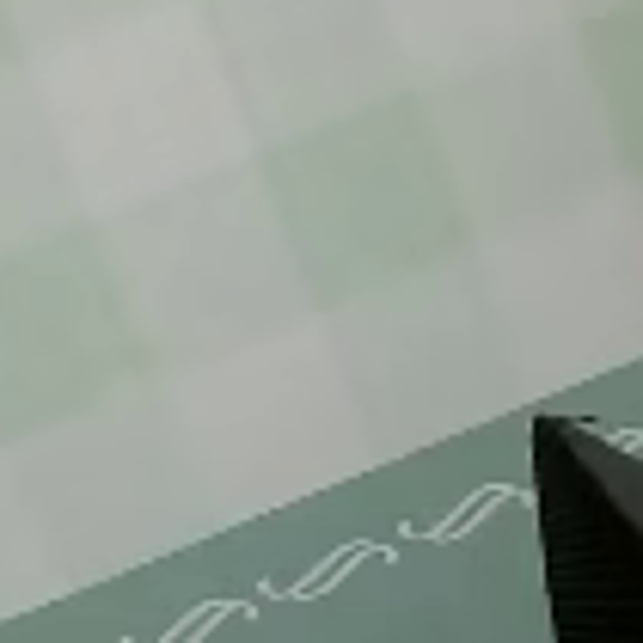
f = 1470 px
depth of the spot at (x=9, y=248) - 331 mm.
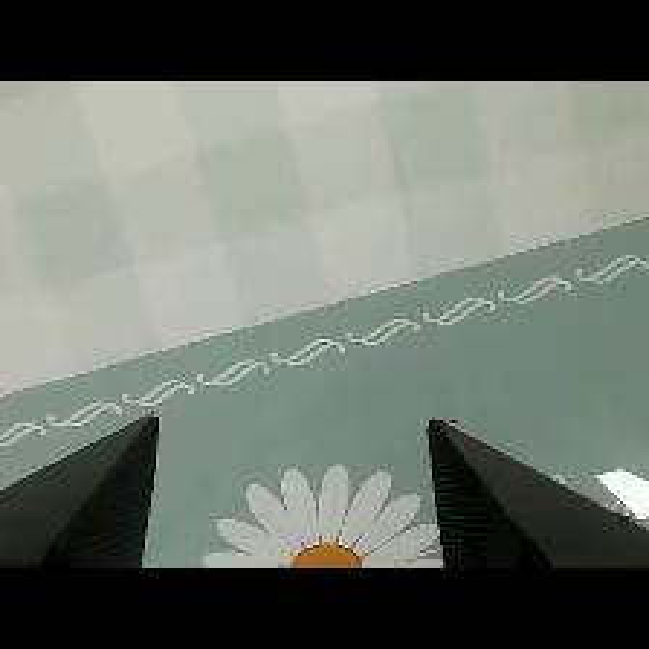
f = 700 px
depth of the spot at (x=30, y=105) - 286 mm.
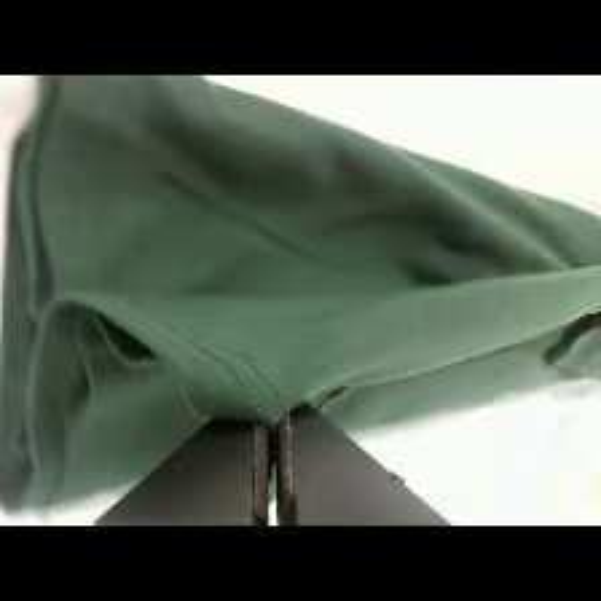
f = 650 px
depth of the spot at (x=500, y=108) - 411 mm.
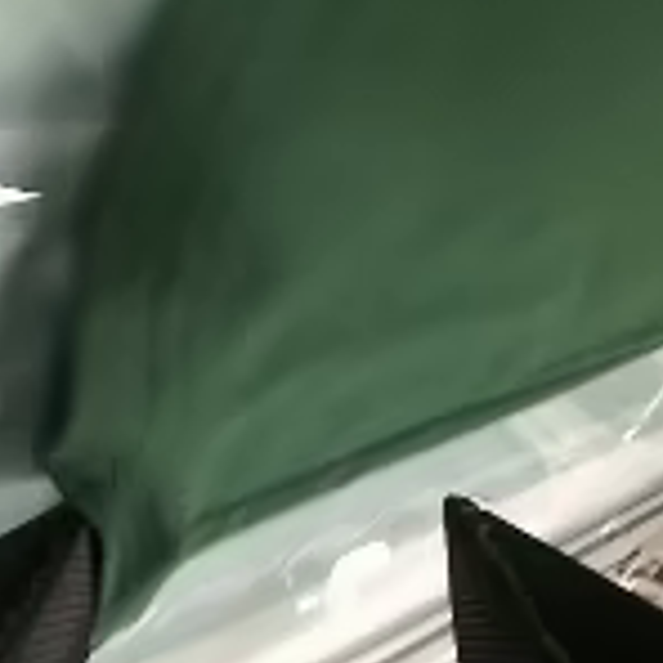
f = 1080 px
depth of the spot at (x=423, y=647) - 355 mm.
